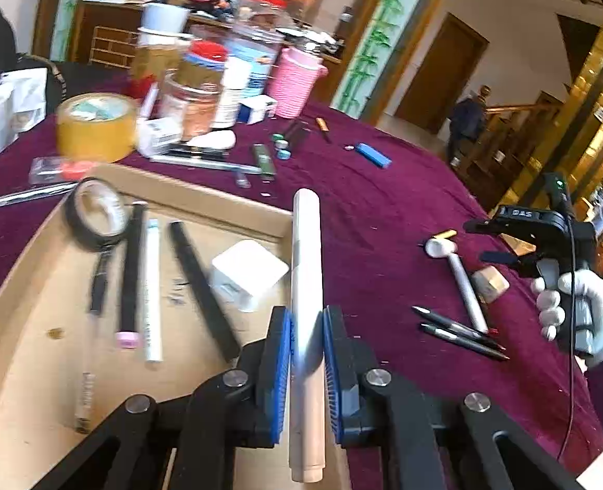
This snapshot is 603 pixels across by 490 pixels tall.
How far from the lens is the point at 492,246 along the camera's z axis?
569mm

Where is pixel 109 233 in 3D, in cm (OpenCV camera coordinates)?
(-15.1, -0.7, 22.0)

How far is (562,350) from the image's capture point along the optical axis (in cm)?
24.0

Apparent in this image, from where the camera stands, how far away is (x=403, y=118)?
15.893 feet

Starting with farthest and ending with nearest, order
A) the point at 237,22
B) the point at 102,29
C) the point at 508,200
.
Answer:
the point at 508,200, the point at 102,29, the point at 237,22

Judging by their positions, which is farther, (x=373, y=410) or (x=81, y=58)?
(x=81, y=58)

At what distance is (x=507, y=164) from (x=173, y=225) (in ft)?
12.264

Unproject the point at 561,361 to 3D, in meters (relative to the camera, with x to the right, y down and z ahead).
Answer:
(0.419, 0.196, 0.367)

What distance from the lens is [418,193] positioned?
1.974ft

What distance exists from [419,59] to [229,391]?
5276 mm

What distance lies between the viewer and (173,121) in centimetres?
36.7

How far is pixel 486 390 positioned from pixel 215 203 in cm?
34.1

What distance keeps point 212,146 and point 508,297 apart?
51.1 cm

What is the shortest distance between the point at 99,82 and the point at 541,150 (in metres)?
2.797

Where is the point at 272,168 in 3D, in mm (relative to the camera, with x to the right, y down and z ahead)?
(-40, -103, 424)

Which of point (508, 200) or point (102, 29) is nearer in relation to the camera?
point (102, 29)

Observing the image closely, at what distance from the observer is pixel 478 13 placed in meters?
3.383

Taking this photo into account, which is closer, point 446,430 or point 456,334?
point 446,430

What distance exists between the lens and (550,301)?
0.255m

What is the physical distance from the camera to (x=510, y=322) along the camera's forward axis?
0.391 meters

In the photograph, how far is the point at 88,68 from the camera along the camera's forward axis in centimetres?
98.9

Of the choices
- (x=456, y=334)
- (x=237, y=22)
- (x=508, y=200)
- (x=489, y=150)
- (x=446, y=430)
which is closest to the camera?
(x=446, y=430)

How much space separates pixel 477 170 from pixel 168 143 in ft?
11.775
